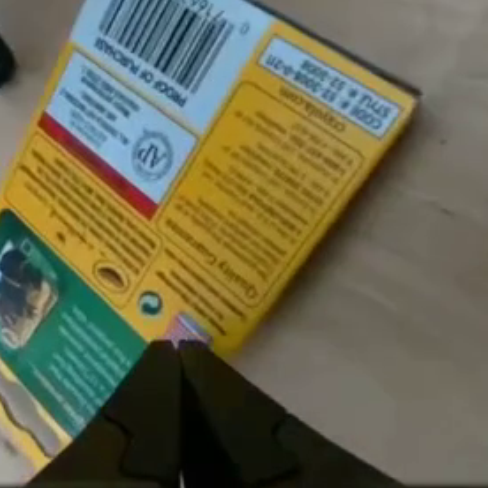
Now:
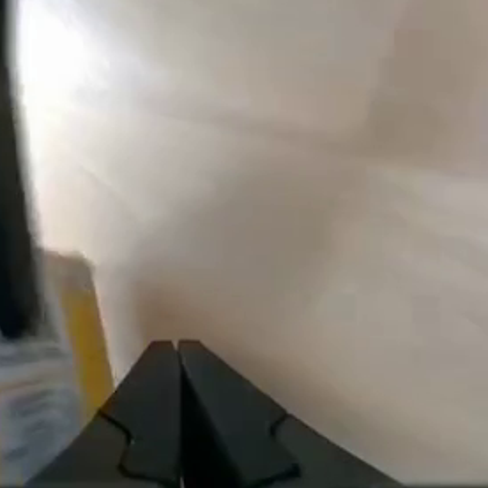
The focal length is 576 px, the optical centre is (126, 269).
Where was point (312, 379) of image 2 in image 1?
hidden
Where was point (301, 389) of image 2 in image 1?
hidden
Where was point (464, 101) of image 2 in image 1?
[469, 192]
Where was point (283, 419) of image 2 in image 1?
on the gripper
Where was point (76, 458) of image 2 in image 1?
on the gripper
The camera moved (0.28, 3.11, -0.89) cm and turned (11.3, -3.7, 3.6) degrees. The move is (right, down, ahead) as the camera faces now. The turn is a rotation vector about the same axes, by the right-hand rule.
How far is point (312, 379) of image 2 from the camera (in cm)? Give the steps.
Match in image 1: hidden, so can't triangulate
Depth ≈ 11.4 cm
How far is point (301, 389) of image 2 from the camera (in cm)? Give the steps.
Match in image 1: hidden, so can't triangulate
Depth ≈ 11.5 cm
